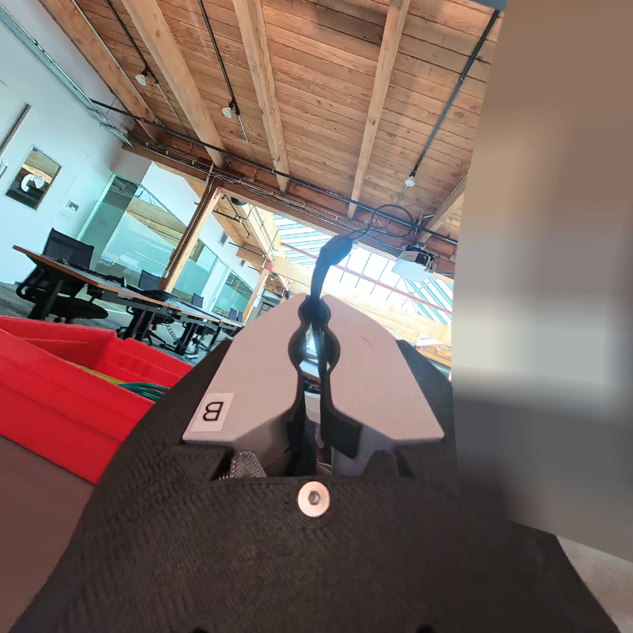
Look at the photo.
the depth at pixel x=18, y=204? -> Pixel x=18, y=204 has a depth from the camera of 378.9 cm.
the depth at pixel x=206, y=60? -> Pixel x=206, y=60 has a depth from the camera of 305.9 cm.
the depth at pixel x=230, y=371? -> Pixel x=230, y=371 has a depth from the camera of 8.3 cm.
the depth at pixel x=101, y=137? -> Pixel x=101, y=137 has a depth from the camera of 444.8 cm.
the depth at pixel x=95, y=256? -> Pixel x=95, y=256 has a depth from the camera of 469.8 cm.
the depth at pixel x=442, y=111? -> Pixel x=442, y=111 has a depth from the camera of 245.6 cm.
